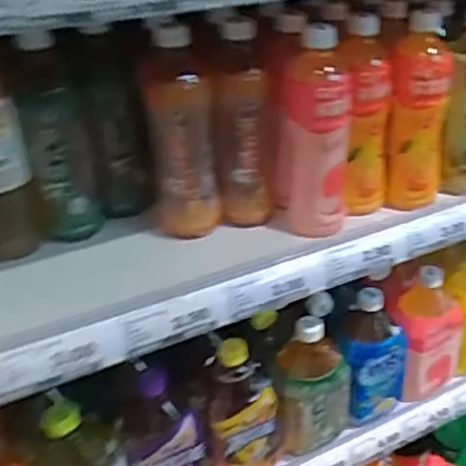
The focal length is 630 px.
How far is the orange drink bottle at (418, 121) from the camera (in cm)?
66.5
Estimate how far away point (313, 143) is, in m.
0.596
